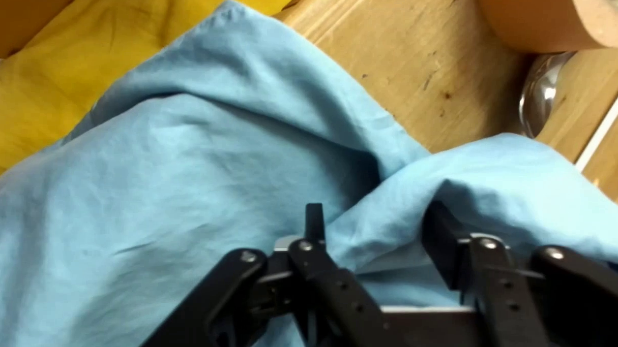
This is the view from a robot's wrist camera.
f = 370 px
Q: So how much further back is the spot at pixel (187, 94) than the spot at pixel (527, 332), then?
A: About 75 mm.
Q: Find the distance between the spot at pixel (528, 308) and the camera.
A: 87 mm.
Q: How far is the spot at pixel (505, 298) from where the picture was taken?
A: Depth: 90 mm.
